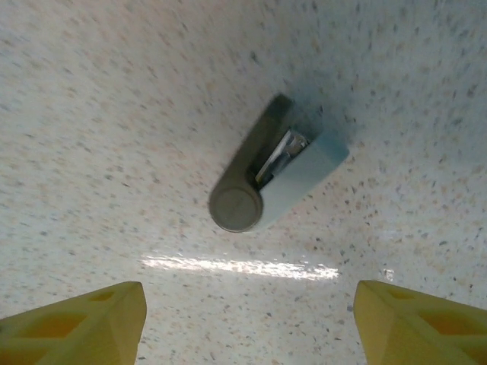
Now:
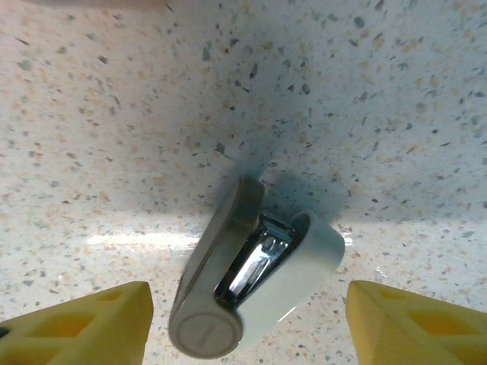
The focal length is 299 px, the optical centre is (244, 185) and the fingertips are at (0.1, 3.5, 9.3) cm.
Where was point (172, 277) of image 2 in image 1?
[214, 169]
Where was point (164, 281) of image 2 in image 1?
[207, 173]
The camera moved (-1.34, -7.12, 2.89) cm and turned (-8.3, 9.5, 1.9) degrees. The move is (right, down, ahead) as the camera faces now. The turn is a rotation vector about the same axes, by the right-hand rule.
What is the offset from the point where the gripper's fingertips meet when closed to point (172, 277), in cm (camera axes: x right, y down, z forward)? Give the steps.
In image 1: (214, 169)
Lens distortion: small
Without the rotation = (214, 169) rotated by (8.3, -9.5, -1.9) degrees = (160, 126)
Parallax in y = 126 - 277 = -151 px
Pixels from centre = 126 - 185 = -59 px
Depth = (focal length × move down - pixels from centre × move ahead) / parallax = (299 × (-7.12) - (-59) × 2.89) / (-151) = (-2128.88 - (-170.51)) / (-151) = -1958.37 / (-151) = 13.0 cm
Right of the camera = (x - centre x) × depth / focal length = (172 - 244) × 13.0 / 299 = -3.1 cm
Down from the camera = (y - centre y) × depth / focal length = (277 - 185) × 13.0 / 299 = 4.0 cm
Offset = (right, down, depth) - fingertips = (-3.1, 4.0, 13.0) - (0.1, 3.5, 9.3) = (-3.2, 0.5, 3.7) cm
Between the fingers? no
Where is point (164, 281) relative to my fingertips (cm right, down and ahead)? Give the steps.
In image 1: (207, 173)
Lens distortion: small
Without the rotation = (207, 173) rotated by (8.3, -9.5, -1.9) degrees = (153, 130)
Parallax in y = 130 - 281 = -151 px
Pixels from centre = 130 - 185 = -55 px
Depth = (focal length × move down - pixels from centre × move ahead) / parallax = (299 × (-7.12) - (-55) × 2.89) / (-151) = (-2128.88 - (-158.95)) / (-151) = -1969.93 / (-151) = 13.0 cm
Right of the camera = (x - centre x) × depth / focal length = (164 - 244) × 13.0 / 299 = -3.5 cm
Down from the camera = (y - centre y) × depth / focal length = (281 - 185) × 13.0 / 299 = 4.2 cm
Offset = (right, down, depth) - fingertips = (-3.5, 4.2, 13.0) - (0.1, 3.5, 9.3) = (-3.6, 0.7, 3.7) cm
Between the fingers? no
